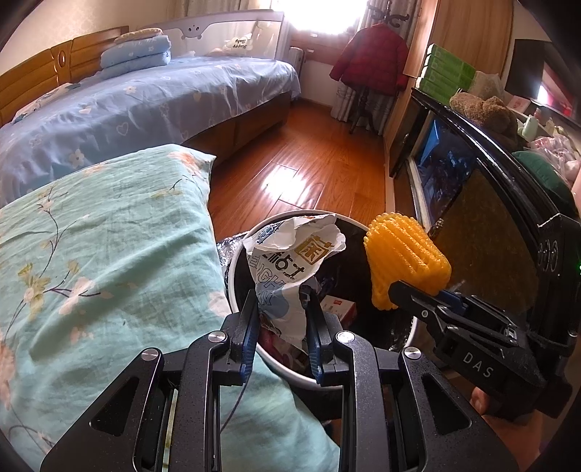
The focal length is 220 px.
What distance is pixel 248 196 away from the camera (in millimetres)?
978

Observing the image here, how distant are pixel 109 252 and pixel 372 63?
6.768 ft

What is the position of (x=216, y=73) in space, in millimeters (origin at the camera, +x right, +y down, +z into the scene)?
(-251, -655, 687)

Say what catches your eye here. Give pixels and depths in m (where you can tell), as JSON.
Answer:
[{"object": "blue bed", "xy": [145, 109], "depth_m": 0.453}, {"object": "crumpled white printed wrapper", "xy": [291, 254], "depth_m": 0.097}, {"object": "black cabinet", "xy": [490, 218]}, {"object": "teal floral quilt", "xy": [109, 254], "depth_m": 0.165}, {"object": "net", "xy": [403, 254]}, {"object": "round white-rimmed trash bin", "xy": [232, 261], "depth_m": 0.202}]

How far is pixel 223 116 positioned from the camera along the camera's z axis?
0.799 metres

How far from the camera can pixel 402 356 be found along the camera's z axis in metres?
0.062

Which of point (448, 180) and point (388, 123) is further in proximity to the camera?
point (388, 123)

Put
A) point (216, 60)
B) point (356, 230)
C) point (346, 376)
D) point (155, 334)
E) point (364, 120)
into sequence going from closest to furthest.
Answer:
point (346, 376) < point (155, 334) < point (356, 230) < point (216, 60) < point (364, 120)

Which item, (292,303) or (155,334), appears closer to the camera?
(292,303)

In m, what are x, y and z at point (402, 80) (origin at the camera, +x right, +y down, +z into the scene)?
(0.930, -1.205, 1.194)

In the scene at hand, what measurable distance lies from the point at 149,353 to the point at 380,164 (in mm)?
1717

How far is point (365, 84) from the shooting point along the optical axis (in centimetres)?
147.9

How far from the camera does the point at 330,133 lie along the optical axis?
1.673 metres

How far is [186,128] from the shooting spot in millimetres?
637

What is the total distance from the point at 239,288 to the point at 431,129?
3.231 ft

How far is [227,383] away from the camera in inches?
2.55

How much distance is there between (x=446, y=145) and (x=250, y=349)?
0.839m

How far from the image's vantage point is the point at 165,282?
159mm
